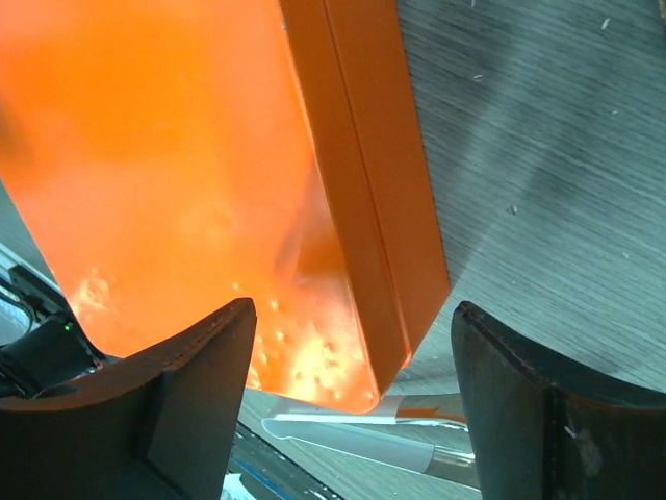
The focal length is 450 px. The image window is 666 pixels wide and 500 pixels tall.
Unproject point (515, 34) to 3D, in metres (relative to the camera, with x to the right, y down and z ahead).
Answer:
(0.063, -0.074, 0.151)

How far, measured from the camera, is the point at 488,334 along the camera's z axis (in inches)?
4.20

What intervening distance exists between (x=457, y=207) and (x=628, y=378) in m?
0.106

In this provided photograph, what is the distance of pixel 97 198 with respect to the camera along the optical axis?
0.201 meters

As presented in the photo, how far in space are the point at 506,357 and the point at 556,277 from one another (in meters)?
0.108

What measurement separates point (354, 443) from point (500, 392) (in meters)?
0.222

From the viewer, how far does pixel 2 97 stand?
7.99 inches

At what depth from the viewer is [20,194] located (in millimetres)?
235

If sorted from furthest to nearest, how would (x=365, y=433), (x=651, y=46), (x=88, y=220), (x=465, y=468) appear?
1. (x=365, y=433)
2. (x=465, y=468)
3. (x=88, y=220)
4. (x=651, y=46)

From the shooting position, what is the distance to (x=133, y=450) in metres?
0.071

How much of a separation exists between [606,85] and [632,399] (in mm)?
120

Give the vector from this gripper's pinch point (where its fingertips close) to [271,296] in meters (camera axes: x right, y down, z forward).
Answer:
(-0.028, -0.003, 0.020)

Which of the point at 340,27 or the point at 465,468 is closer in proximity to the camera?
the point at 340,27

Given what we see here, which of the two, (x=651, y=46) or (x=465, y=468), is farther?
(x=465, y=468)

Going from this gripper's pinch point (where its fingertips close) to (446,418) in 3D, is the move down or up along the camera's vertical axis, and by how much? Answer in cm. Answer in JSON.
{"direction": "down", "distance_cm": 6.5}

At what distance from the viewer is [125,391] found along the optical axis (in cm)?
7.4

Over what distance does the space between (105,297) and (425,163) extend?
176 mm

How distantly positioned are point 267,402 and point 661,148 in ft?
1.026

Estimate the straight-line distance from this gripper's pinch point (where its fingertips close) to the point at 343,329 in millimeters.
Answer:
10

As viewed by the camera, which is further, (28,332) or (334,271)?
(28,332)

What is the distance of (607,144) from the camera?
15.1cm

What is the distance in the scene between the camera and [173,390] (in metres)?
0.085

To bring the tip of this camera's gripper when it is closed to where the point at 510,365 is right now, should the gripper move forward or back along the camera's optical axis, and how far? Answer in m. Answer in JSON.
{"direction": "back", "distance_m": 0.059}

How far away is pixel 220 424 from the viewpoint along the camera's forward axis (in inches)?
4.46

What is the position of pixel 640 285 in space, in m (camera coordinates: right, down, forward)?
(0.120, 0.014, 0.167)

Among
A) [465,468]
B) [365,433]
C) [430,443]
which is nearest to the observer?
[465,468]

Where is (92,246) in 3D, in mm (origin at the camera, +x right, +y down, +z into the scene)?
(-115, -2, 222)
